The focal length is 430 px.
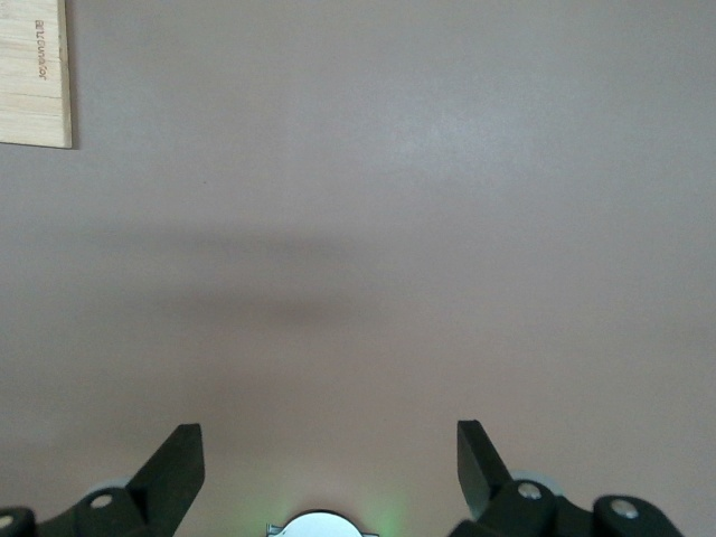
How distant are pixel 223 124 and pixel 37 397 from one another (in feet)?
1.697

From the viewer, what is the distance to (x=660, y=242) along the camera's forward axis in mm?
602

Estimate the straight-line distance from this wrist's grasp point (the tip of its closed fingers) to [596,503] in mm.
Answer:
92

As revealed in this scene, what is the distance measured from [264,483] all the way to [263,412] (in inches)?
5.04

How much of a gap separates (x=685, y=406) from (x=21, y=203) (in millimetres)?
1023

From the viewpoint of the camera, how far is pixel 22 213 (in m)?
0.612

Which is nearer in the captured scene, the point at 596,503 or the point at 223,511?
the point at 596,503

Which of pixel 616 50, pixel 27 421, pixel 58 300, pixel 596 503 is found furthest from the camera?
pixel 27 421

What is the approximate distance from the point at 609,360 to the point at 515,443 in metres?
0.190

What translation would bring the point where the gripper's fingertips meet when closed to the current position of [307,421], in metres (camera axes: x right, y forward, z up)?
(-0.072, 0.507, -0.174)

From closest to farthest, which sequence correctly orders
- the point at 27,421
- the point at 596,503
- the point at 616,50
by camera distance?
the point at 596,503 < the point at 616,50 < the point at 27,421

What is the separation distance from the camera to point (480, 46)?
55.5cm

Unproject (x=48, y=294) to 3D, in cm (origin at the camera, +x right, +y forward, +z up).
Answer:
(-46.3, 63.7, -3.6)

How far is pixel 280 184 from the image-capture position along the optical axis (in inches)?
23.52

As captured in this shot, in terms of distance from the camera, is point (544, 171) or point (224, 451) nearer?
point (544, 171)

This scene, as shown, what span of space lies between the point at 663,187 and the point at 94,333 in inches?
33.28

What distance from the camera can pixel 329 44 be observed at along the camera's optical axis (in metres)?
0.559

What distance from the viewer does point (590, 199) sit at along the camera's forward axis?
1.944ft

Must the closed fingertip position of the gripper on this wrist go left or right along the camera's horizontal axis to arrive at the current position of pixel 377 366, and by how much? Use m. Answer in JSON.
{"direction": "right", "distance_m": 0.036}

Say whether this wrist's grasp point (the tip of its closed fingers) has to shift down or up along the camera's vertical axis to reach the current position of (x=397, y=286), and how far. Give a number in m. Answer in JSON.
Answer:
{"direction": "up", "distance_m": 0.036}

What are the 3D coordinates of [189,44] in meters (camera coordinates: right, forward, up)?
(-0.224, 0.563, 0.297)

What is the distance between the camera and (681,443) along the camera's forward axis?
2.183 feet

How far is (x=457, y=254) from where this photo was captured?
2.009 feet

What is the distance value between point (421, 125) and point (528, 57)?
16.1 cm

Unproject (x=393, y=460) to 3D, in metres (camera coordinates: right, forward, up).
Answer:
(0.051, 0.681, -0.300)

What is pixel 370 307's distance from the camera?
631 millimetres
